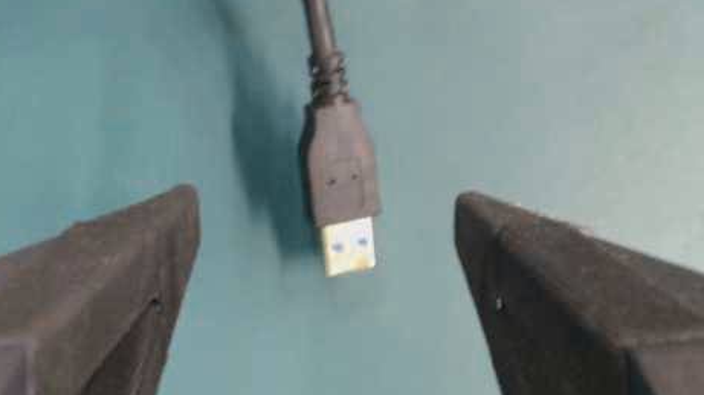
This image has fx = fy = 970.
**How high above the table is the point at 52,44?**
0.0 cm

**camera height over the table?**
23.2 cm

